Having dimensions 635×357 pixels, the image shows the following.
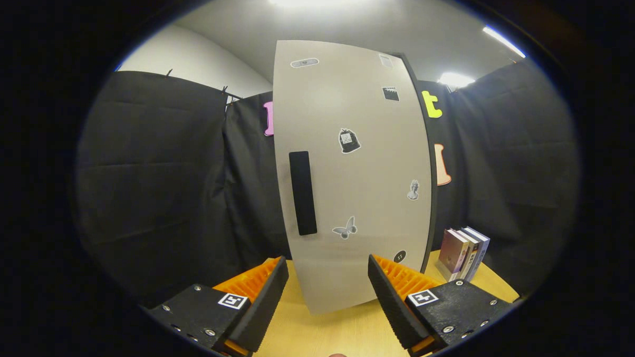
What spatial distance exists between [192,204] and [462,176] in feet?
5.79

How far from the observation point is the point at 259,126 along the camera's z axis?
1.11 m

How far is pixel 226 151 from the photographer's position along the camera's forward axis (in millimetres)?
1069

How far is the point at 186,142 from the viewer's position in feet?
2.64

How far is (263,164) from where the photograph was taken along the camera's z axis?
1061 mm

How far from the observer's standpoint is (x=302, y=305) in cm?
48.2

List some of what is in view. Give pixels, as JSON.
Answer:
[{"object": "closed cabinet door", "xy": [356, 211]}]

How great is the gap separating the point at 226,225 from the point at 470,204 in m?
1.67

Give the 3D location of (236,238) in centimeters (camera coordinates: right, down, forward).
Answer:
(-54.6, 44.4, 99.8)

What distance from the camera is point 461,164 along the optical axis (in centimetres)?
91.7

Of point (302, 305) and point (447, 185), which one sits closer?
point (302, 305)

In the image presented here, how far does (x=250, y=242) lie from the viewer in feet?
3.27

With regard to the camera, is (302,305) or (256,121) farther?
(256,121)

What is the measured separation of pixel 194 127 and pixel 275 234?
0.95 metres

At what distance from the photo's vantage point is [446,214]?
909mm

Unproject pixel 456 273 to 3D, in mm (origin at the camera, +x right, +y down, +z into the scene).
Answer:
(547, 429, 408)

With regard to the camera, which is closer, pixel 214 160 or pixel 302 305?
pixel 302 305

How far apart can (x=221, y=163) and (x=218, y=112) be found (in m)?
0.46
